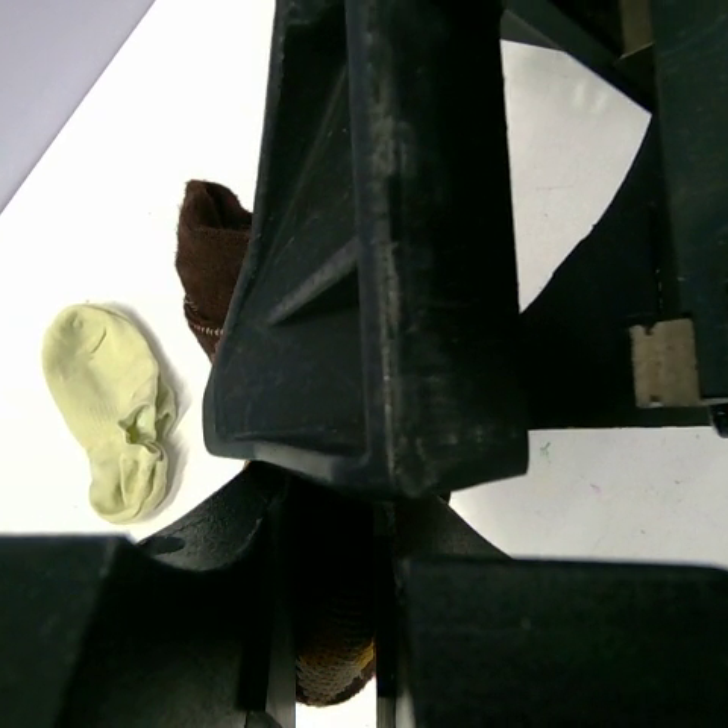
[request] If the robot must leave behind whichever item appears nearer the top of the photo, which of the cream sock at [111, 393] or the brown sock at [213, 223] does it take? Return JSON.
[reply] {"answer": "the cream sock"}
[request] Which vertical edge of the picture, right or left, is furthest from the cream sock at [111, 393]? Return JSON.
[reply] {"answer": "right"}
